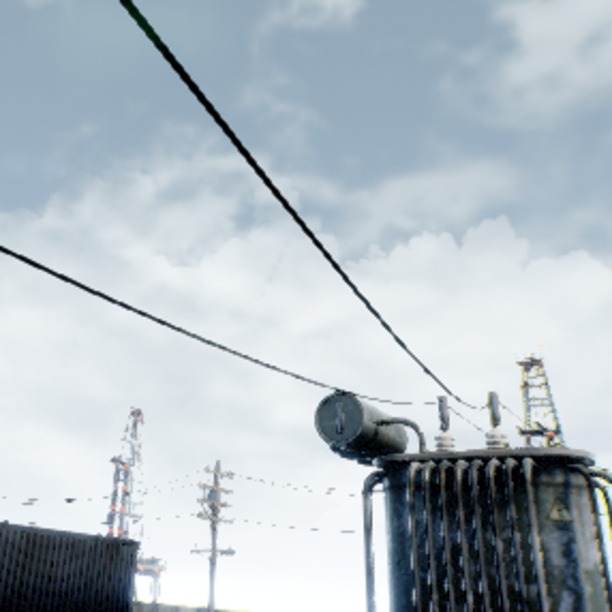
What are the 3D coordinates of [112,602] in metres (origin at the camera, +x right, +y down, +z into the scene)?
(-7.31, 10.95, 25.01)

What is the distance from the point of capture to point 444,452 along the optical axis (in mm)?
9957

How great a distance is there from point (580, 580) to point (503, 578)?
0.97 m

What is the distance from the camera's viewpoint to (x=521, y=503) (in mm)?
9460

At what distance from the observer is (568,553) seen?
29.9ft

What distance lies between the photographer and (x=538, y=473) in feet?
31.2

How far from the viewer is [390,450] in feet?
35.0

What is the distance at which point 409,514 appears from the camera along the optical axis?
9466 mm

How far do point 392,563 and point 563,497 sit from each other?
7.94 feet

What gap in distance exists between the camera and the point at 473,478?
9.27 meters

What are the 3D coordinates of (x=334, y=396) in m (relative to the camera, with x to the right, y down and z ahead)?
(0.34, 1.39, 10.81)

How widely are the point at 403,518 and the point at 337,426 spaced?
1.54 m

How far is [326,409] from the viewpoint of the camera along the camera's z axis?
35.5 ft

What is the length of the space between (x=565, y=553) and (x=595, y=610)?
668 mm

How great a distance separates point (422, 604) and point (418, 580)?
0.62 m

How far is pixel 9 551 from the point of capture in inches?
836

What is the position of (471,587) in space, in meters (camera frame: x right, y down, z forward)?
(1.97, 3.55, 9.38)

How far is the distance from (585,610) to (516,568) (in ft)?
3.13
